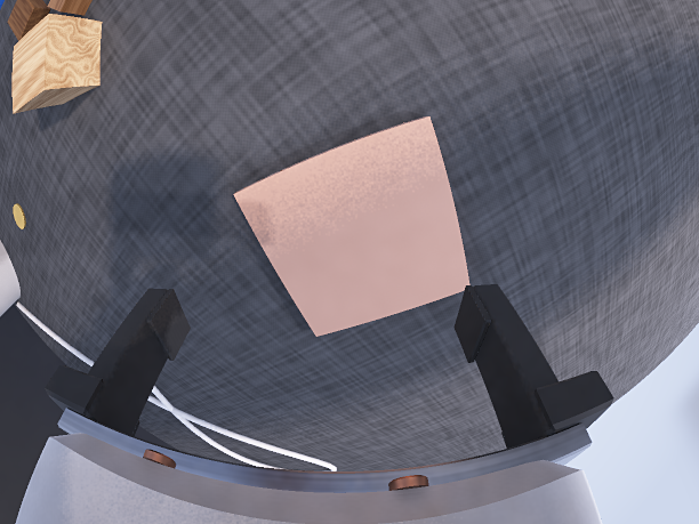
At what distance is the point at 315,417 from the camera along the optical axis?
0.643 ft

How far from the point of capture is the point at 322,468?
262mm

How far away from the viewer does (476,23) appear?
74 millimetres

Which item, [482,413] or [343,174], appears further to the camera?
[482,413]

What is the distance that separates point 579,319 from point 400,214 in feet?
0.53

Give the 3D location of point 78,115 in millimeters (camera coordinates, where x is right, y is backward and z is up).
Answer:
(-142, -83, 75)

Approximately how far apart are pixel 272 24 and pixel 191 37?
3.5cm

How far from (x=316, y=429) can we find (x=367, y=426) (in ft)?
0.14

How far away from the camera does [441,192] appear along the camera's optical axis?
10.6 cm

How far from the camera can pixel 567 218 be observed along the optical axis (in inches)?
4.55

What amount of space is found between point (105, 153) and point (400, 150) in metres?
0.14

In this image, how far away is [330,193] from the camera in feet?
0.35

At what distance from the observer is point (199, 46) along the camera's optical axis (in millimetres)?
78

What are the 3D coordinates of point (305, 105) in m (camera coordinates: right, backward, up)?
(-0.016, -0.094, 0.059)

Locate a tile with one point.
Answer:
(362,227)

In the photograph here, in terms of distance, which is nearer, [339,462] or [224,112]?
[224,112]

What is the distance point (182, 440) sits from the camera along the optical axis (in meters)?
0.25

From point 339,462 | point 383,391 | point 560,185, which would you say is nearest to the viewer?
point 560,185
